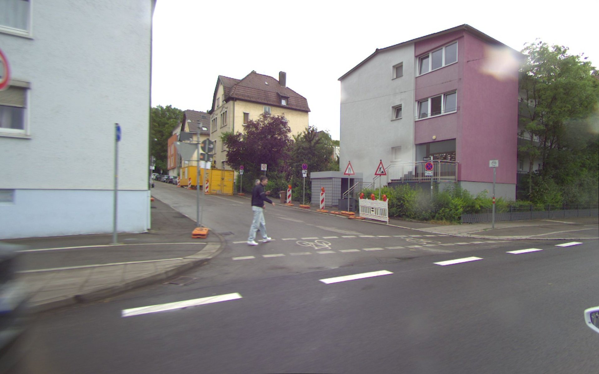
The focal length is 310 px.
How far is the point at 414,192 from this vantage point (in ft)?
51.6

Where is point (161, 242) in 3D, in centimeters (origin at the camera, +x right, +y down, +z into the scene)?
(-370, 133, 810)

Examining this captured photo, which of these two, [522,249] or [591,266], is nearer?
[591,266]

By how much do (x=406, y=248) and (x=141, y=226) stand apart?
8.09 meters

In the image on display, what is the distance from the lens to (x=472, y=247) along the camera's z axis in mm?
8440

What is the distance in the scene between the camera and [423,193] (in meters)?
15.9

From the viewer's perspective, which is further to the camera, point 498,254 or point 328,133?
point 328,133

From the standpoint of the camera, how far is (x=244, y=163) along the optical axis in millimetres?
35186

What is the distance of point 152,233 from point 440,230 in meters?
10.5

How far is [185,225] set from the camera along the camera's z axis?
11156 mm

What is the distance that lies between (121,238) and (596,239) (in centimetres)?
1540

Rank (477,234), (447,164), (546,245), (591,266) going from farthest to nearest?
(447,164)
(477,234)
(546,245)
(591,266)

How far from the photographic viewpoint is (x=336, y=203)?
866 inches

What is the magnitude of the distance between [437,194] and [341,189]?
34.2 ft

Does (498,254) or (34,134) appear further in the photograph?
(34,134)

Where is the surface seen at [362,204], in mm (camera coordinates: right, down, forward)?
(3119, 774, 15934)

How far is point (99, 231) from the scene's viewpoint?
924 cm

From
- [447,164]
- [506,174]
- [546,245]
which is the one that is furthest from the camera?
[506,174]

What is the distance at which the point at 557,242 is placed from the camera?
9506mm

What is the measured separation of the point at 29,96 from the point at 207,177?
76.5ft

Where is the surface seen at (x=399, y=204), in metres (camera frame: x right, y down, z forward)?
(5.13, 0.78, 16.18)

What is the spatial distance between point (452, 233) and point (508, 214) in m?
8.93

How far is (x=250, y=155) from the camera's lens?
3176 cm
